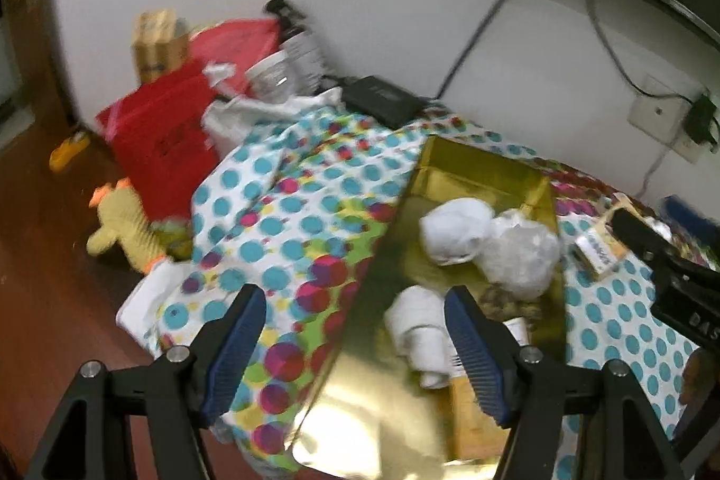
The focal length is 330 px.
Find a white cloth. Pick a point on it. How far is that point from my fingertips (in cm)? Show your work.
Where the fingertips would meet: pixel (353, 285), depth ≈ 13.1 cm
White cloth: pixel (454, 230), depth ≈ 25.9 cm
Ahead = object depth - fingertip depth = 25.9 - 13.1 = 12.8 cm
Right of the fingertips ≈ 8.3 cm
Down from the fingertips ≈ -1.0 cm
Distance = √(ahead² + right² + down²) = √(12.8² + 8.3² + (-1.0)²) = 15.3 cm
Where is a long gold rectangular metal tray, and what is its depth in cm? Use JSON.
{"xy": [366, 426], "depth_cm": 17.9}
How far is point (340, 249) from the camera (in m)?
0.29
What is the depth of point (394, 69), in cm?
51.3
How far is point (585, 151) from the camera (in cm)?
43.0
